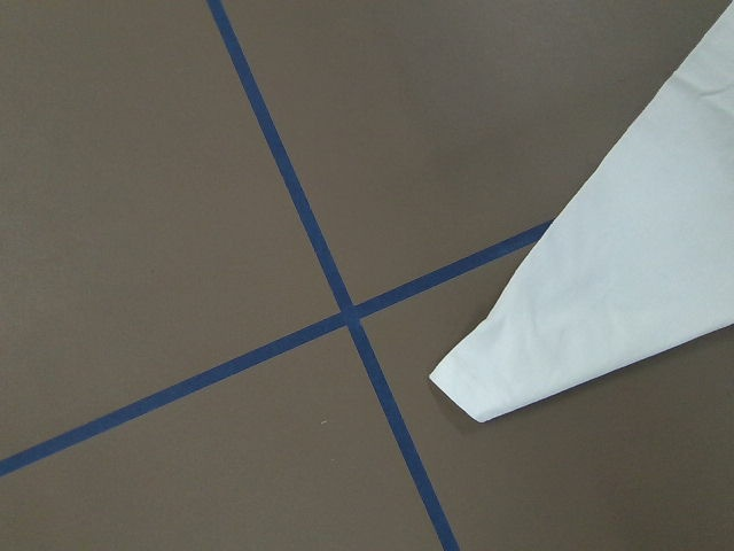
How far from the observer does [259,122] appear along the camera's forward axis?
39.1cm

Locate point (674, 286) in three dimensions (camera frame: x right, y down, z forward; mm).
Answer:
(216, 5, 374)

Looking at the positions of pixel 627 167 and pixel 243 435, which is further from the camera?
pixel 627 167

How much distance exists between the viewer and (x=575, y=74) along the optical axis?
1.304ft

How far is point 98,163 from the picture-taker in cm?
38.5

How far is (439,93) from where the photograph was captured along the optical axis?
0.39 m

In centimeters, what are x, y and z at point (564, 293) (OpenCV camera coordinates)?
(13.7, 1.0, 37.1)

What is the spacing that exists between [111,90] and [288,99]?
0.13 metres

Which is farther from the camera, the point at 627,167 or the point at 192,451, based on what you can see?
the point at 627,167

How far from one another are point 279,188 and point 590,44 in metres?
0.26

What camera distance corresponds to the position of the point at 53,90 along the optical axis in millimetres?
393

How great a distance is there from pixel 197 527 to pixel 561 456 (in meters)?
0.25

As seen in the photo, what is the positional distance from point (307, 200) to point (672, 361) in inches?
11.02

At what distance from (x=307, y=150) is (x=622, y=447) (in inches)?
11.85

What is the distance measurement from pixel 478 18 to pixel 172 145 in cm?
24.7

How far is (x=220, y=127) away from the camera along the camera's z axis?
390 mm

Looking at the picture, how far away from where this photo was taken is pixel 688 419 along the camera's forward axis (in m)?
0.36

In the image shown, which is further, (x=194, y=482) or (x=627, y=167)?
(x=627, y=167)

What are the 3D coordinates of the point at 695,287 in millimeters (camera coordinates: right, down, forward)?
(230, 6, 374)

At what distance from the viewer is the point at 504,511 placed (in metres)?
0.36

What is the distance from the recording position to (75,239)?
378mm
